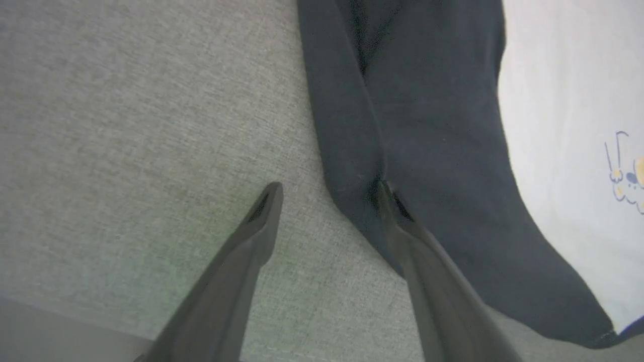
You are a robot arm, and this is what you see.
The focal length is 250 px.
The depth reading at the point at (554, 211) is 6.5 inches.
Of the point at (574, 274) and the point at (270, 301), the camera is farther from the point at (574, 274).
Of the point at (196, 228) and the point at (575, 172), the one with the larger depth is the point at (575, 172).
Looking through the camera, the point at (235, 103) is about 4.7 inches away.
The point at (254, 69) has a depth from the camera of 4.9 inches.
